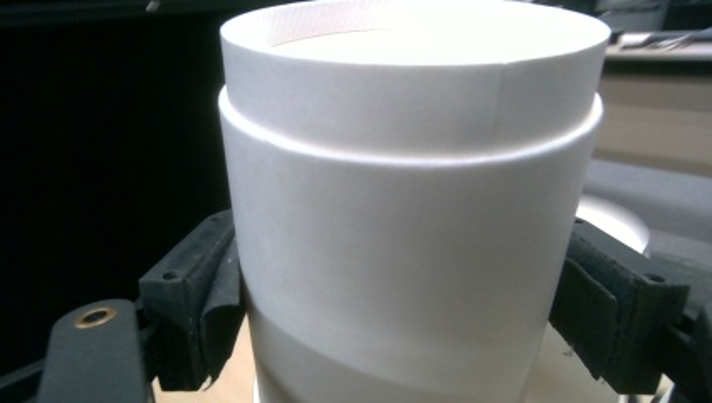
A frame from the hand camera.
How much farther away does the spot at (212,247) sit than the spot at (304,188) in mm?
The gap is 27 mm.
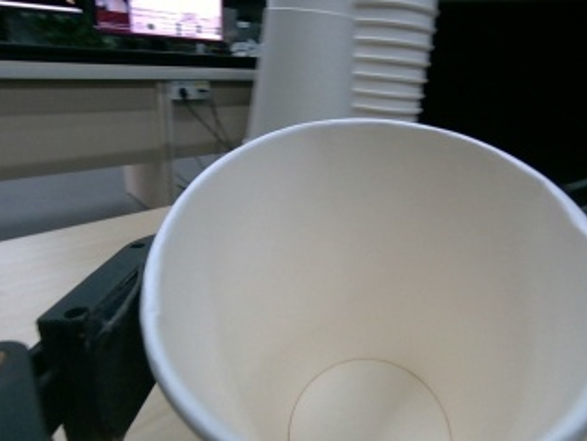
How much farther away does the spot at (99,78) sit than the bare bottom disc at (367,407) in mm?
The gap is 1283 mm.
